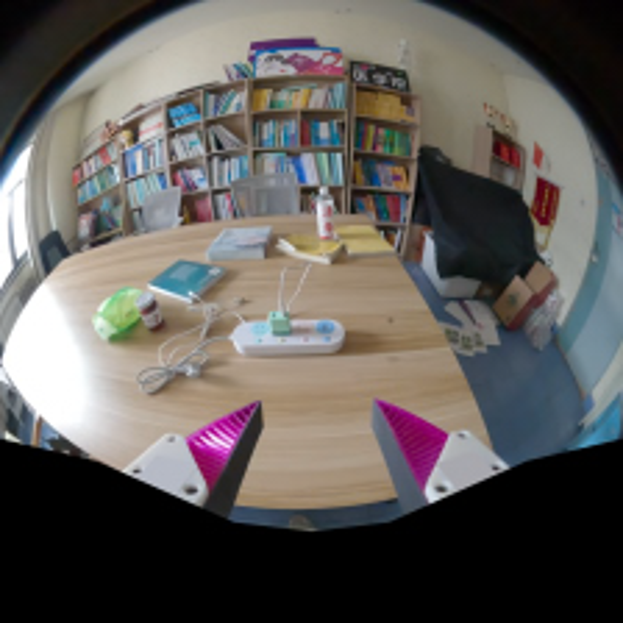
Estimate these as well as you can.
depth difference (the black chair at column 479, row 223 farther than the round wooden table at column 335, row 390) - 118.2 centimetres.
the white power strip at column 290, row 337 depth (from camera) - 47.7 centimetres.
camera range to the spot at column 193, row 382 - 42.1 centimetres.
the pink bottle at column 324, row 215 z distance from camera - 81.3 centimetres.
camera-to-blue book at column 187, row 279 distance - 67.4 centimetres.
